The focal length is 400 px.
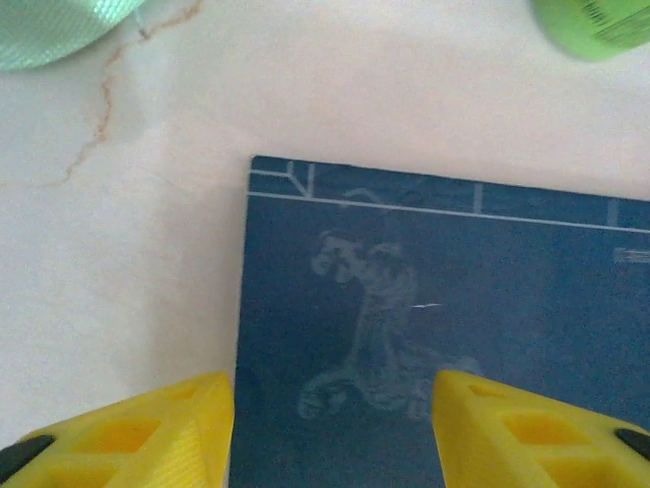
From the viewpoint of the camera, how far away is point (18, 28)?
80mm

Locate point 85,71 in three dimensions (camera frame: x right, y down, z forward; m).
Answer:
(-0.060, -0.042, 0.099)

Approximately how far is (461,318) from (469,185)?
0.127 feet

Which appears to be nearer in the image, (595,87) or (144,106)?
(144,106)

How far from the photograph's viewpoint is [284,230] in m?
0.10

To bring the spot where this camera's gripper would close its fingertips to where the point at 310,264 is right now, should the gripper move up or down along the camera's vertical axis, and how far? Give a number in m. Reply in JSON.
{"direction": "up", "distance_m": 0.029}

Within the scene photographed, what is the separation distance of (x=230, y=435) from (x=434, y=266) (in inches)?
2.69

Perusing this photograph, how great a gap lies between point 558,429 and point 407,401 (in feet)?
0.16

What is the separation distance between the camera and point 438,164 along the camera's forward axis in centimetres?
12.1

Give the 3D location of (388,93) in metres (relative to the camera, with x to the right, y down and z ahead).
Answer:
(0.018, -0.044, 0.117)

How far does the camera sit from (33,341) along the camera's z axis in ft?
0.32

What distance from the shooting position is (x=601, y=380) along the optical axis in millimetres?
125

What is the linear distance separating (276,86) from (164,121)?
31 mm

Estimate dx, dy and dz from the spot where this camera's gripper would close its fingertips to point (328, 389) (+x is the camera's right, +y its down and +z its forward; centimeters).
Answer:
(-0.1, 0.5, 1.4)

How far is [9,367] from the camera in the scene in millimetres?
97

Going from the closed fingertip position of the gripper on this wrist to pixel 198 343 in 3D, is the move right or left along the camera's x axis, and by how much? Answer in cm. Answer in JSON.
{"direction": "left", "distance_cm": 3.6}

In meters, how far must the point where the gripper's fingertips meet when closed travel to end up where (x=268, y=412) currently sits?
0.02

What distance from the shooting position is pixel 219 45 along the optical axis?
0.11 m

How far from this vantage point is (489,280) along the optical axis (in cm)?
11.8

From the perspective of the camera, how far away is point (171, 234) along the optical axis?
0.343 ft

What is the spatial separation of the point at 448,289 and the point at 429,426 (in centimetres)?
3.9

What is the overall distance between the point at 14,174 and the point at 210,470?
83mm

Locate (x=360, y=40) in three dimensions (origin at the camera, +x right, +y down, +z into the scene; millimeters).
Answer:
(10, -58, 114)
